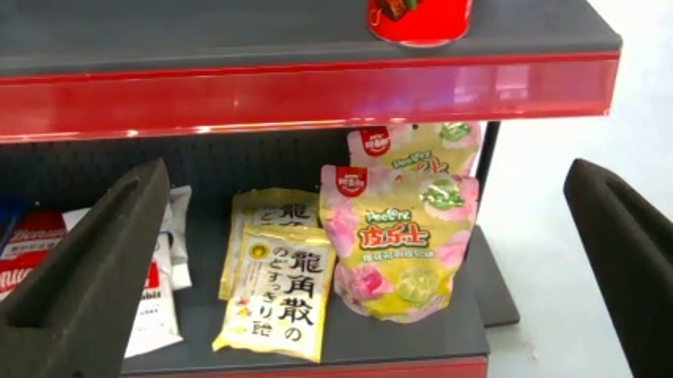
Let me know the depth of the spot at (423, 366). Give it in millimeters. Number only.
641
Please tell me the depth of the spot at (457, 298) as seen from the camera. Give it in millimeters. Number only.
711
I want to know how far the spot at (122, 131) is from the camera. Give it in millimeters. Number only.
315
How far away does the spot at (653, 70) sit from the point where this was shot (millimeters)? Number only.
2103
What's the distance from my viewpoint to the spot at (230, 163) (millimeters)? Number only.
777
Please compare the spot at (665, 366) and the spot at (309, 73) and say which is nearer to the camera.
spot at (665, 366)
